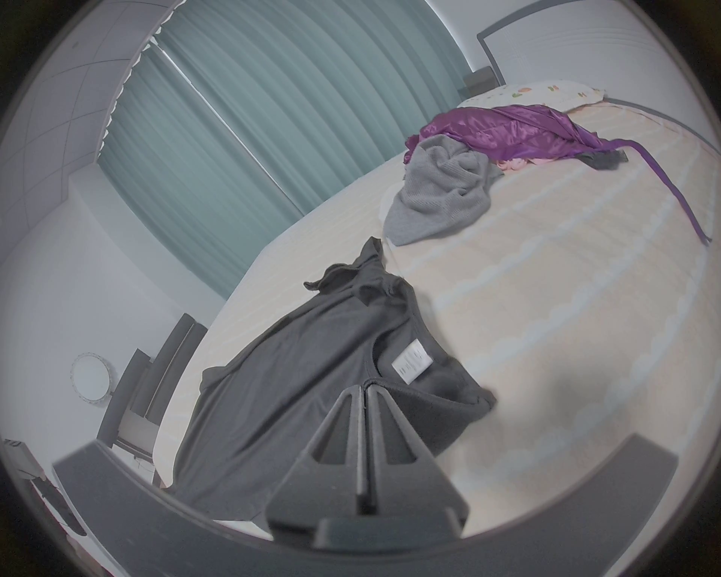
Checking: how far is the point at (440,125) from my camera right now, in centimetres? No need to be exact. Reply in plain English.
The point at (440,125) lies at roughly 28 cm from the camera.
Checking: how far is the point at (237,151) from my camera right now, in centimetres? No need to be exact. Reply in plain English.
The point at (237,151) lies at roughly 117 cm from the camera.
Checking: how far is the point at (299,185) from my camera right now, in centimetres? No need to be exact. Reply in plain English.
The point at (299,185) lies at roughly 139 cm from the camera.
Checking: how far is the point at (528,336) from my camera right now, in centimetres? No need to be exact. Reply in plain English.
The point at (528,336) lies at roughly 12 cm from the camera.
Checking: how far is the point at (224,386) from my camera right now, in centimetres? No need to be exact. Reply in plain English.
The point at (224,386) lies at roughly 33 cm from the camera.
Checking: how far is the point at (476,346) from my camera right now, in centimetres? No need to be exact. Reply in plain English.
The point at (476,346) lies at roughly 14 cm from the camera.
